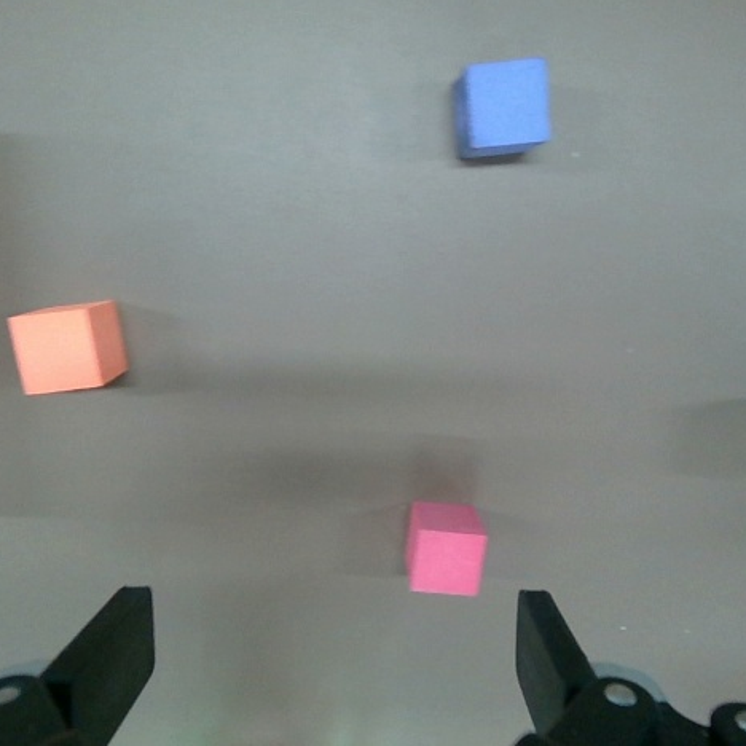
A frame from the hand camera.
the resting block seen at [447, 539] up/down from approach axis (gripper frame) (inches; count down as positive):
4.4
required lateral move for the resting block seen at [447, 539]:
right
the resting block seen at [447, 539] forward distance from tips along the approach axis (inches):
13.8
